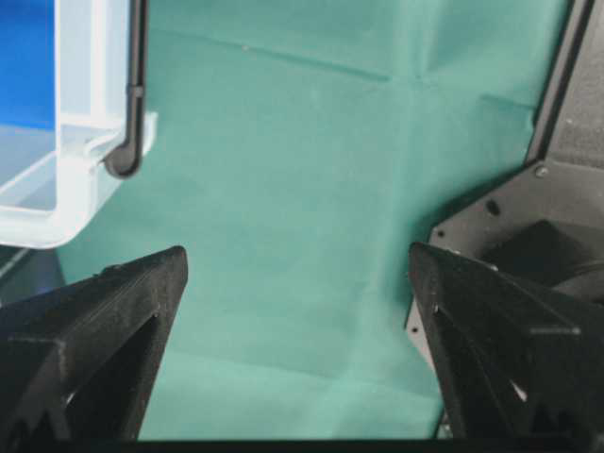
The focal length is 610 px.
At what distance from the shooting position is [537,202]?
16.27 inches

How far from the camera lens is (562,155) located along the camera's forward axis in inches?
16.11

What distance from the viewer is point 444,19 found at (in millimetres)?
389

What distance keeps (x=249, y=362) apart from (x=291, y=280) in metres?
0.079

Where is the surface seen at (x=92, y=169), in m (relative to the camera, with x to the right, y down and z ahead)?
(-0.089, -0.028, 0.264)

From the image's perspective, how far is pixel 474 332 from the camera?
0.126 m

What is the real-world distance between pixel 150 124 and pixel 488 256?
248mm

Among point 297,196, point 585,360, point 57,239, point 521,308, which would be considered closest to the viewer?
point 585,360

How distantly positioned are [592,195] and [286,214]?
207 mm

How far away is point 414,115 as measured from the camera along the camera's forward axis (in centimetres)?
41.1

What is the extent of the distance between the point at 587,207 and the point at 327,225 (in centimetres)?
17.6

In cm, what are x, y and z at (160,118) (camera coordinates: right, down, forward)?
(-9.3, -7.9, 41.5)

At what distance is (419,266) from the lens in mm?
157

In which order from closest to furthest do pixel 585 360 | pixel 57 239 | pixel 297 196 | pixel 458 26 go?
pixel 585 360 → pixel 57 239 → pixel 458 26 → pixel 297 196

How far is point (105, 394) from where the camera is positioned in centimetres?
12.3

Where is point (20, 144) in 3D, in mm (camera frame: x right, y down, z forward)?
(-164, -53, 360)

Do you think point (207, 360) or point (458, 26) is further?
point (207, 360)

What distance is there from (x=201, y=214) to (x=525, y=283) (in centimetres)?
33.9

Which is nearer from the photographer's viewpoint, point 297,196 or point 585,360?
point 585,360

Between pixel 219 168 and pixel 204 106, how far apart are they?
0.143ft

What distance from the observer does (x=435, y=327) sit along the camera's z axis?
14.1 cm

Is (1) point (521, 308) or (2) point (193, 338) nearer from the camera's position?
(1) point (521, 308)

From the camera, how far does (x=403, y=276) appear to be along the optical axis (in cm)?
45.3
